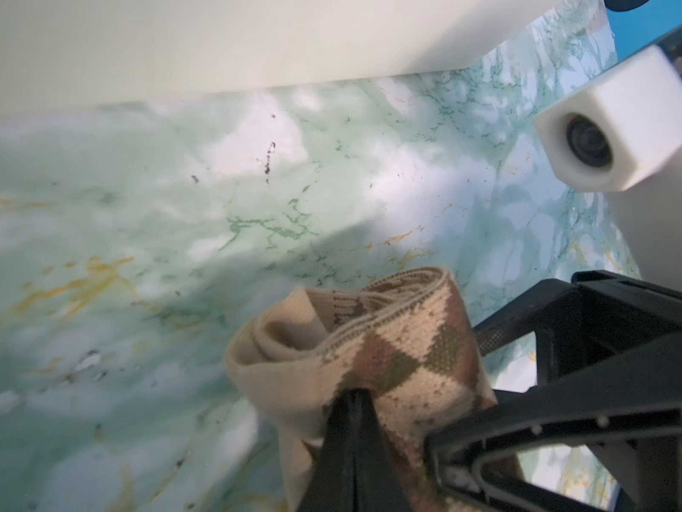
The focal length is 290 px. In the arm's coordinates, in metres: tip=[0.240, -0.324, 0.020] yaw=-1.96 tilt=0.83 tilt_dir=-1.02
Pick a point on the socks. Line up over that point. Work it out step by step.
Socks: pixel (405, 354)
Where the gripper would land: (348, 402)
Error right in the picture ≈ 0.004 m
Error up in the picture ≈ 0.018 m
Picture right, in the arm's axes = (cos(yaw), sin(yaw)) = (cos(-1.96), sin(-1.96)) = (-0.379, -0.925)
Picture up, in the arm's axes = (-sin(yaw), cos(yaw)) = (0.925, -0.379)
Move = error right * picture right + error up * picture up = 0.004 * (-0.379, -0.925) + 0.018 * (0.925, -0.379) = (0.015, -0.011) m
Goal = tip + move = (0.240, -0.324) + (0.015, -0.011) = (0.255, -0.335) m
Length of the move = sqrt(0.015^2 + (-0.011)^2) = 0.019 m
Lined up already (within 0.02 m)? 0.019 < 0.02, so yes
